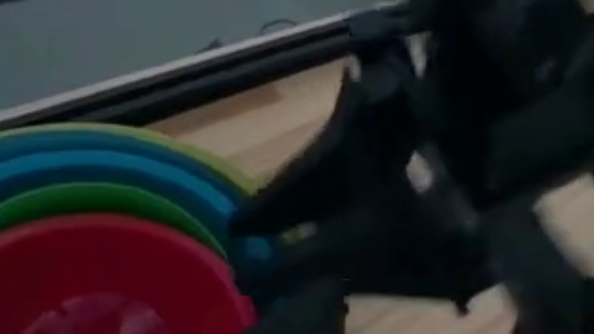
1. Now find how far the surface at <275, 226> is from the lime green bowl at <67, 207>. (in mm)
94
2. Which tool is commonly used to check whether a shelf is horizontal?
A spirit level
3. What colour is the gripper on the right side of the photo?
The gripper is black.
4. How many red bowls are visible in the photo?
One red bowl
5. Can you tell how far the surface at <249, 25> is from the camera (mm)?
1780
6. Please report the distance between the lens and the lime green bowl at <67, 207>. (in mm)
281
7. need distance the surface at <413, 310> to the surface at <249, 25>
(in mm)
1501
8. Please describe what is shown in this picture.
A dark, slightly blurred view shows a black gripper beside colourful round bowls nested together on a light wooden surface, with a flat grey area bordered by a dark edge at the upper left.
